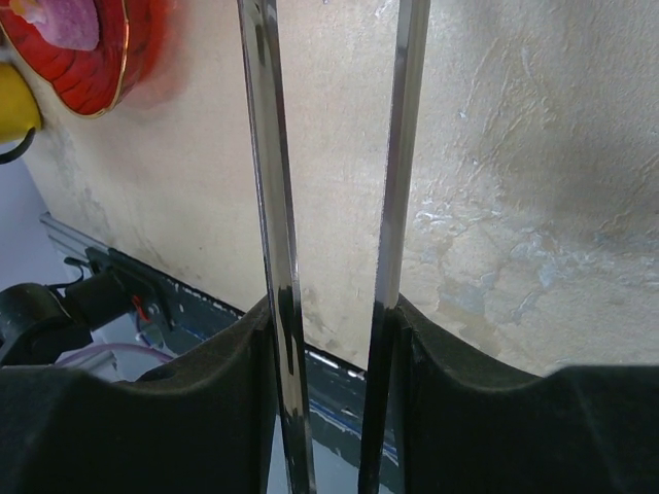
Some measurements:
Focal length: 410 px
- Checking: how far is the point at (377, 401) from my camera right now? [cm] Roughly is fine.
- ~12 cm
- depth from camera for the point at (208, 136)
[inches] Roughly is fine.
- ~11 in
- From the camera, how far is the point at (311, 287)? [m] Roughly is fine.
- ~0.28 m
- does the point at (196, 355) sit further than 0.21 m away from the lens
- No
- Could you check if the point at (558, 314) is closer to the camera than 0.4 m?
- Yes
